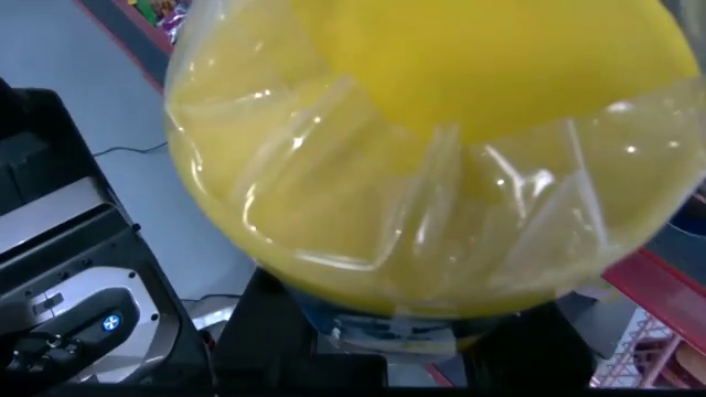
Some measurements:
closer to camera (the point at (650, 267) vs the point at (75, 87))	the point at (650, 267)
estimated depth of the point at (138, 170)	1.5m
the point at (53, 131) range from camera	0.5m
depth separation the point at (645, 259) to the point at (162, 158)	1.2m
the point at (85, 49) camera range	1.8m
